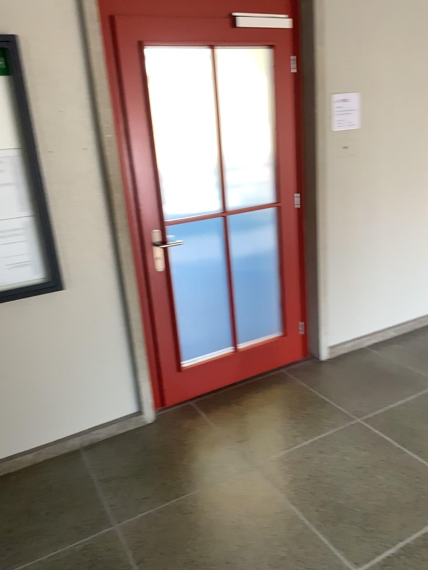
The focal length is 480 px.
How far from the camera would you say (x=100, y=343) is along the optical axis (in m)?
2.53

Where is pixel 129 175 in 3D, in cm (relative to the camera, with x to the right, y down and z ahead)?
(-42, -52, 240)

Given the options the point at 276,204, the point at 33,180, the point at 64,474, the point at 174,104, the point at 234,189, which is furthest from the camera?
the point at 276,204

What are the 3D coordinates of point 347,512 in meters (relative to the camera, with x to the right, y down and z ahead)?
(0.55, 0.96, 1.95)

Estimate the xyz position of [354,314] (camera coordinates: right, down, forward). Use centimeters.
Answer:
(100, 25, 337)

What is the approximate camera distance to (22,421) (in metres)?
2.41

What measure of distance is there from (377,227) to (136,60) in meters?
1.92

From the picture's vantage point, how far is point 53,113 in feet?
7.05

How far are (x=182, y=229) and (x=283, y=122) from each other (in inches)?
35.2

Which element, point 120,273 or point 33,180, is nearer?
point 33,180

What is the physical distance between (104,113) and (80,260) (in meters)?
0.72

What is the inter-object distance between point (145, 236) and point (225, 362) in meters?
0.98

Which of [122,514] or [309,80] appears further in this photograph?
[309,80]

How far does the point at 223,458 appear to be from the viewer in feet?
7.68

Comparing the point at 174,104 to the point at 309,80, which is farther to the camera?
the point at 309,80

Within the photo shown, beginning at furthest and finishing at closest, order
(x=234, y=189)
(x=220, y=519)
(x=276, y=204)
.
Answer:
(x=276, y=204) > (x=234, y=189) > (x=220, y=519)

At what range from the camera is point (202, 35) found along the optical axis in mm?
2475

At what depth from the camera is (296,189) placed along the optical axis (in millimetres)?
2949

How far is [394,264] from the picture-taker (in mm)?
3396

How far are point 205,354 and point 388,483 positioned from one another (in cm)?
123

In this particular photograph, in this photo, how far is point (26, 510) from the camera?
2.11 meters

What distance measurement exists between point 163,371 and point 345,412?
1058 millimetres

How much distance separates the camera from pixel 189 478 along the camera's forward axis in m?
2.22
